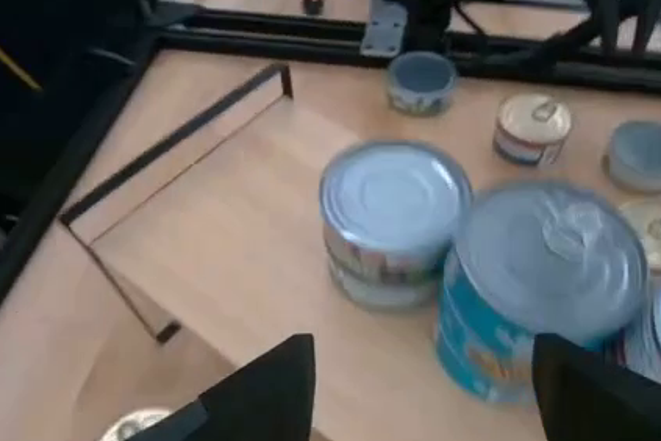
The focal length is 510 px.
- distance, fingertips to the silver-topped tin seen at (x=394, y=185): 191mm
